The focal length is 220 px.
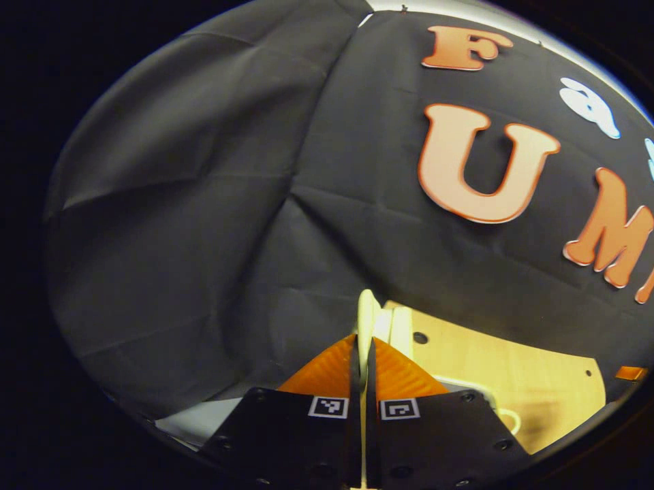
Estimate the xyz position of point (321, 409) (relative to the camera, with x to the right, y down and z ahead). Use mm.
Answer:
(-6, 69, 60)

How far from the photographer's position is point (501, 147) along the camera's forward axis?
0.319 metres

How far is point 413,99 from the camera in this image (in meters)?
0.386

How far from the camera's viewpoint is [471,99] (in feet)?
1.007

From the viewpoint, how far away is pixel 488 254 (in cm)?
42.9

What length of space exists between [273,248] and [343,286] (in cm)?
26.7

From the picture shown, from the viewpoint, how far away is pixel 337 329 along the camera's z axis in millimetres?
727

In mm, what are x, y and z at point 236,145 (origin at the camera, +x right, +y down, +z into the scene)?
(-255, -295, 493)

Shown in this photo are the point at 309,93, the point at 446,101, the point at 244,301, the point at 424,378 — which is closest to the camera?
the point at 424,378

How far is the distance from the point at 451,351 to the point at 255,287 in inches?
25.28

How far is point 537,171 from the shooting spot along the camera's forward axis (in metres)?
0.284

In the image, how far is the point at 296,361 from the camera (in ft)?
2.579

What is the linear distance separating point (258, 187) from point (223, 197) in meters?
0.107

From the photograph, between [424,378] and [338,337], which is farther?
[338,337]

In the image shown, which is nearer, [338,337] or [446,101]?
[446,101]

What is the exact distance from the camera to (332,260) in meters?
0.676

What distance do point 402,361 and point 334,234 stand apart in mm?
547
